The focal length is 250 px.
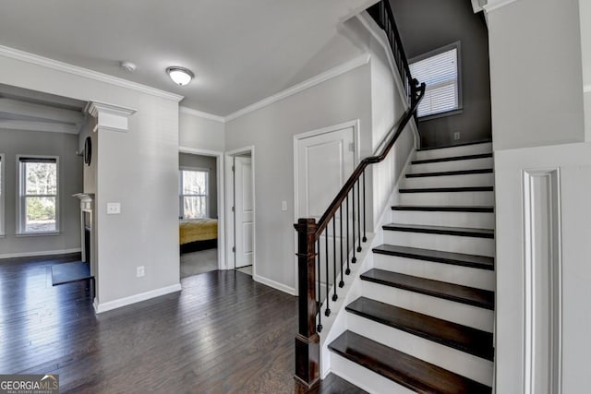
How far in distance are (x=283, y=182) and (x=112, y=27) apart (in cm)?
226

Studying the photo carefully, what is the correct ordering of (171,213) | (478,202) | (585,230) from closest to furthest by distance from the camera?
(585,230) < (478,202) < (171,213)

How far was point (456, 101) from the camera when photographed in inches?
161

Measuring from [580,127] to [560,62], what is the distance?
0.92ft

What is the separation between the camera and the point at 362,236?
8.19 ft

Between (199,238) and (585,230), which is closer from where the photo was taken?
(585,230)

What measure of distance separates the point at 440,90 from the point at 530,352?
13.9 feet

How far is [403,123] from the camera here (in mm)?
2863

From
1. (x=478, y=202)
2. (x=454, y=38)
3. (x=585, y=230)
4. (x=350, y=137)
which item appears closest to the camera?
(x=585, y=230)

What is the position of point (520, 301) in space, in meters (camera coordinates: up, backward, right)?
(-0.44, -1.08, 0.96)

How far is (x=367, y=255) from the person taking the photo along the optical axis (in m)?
2.20

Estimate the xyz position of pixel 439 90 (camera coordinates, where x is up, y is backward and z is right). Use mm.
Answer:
(1779, -4258, 2405)

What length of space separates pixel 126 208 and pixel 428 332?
3320 millimetres

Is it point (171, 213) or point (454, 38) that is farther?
point (454, 38)

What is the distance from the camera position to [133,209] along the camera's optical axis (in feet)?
10.3

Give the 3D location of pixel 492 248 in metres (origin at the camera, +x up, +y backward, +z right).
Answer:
(-0.39, -1.90, 1.47)

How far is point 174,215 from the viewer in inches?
138

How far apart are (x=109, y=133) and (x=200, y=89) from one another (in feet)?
3.93

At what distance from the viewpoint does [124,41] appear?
231 cm

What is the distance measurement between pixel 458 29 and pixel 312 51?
311 centimetres

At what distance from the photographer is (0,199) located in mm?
5152

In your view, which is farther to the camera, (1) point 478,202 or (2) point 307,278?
(1) point 478,202

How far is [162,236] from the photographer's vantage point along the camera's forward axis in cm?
338
